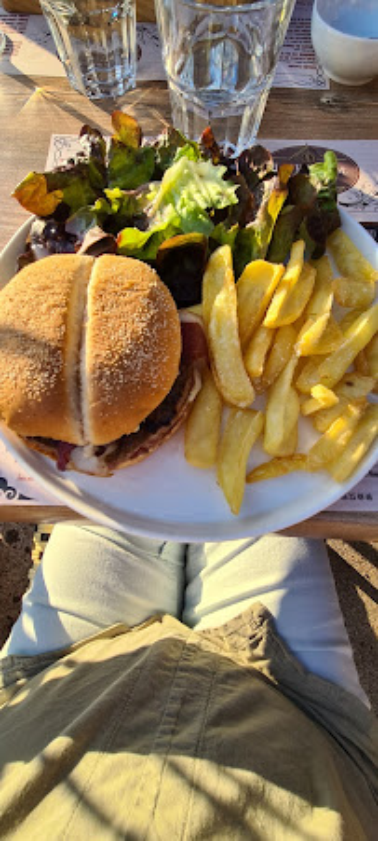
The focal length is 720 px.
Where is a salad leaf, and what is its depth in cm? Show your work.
Position in the image: (179, 206)
Endpoints: (121, 252), (224, 168)
Span in the image = √((224 − 121)² + (252 − 168)²) = 133 px
Actual span ≈ 9.7 cm
Distance from the camera = focal length × actual span ÷ span in the image = 720 × 9.7 ÷ 133 = 52.5 cm
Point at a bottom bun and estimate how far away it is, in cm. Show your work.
Position in the image: (127, 442)
Endpoints: (58, 468), (200, 386)
Span in the image = √((200 − 58)² + (468 − 386)²) = 164 px
Actual span ≈ 10.5 cm
Distance from the camera = focal length × actual span ÷ span in the image = 720 × 10.5 ÷ 164 = 46.1 cm
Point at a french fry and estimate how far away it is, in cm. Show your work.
Position in the image: (228, 347)
Endpoints: (215, 252), (235, 405)
Span in the image = √((235 − 215)² + (405 − 252)²) = 154 px
Actual span ≈ 9.8 cm
Distance from the camera = focal length × actual span ÷ span in the image = 720 × 9.8 ÷ 154 = 45.8 cm
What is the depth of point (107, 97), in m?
0.67
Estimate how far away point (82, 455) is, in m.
0.46
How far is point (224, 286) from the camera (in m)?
0.47
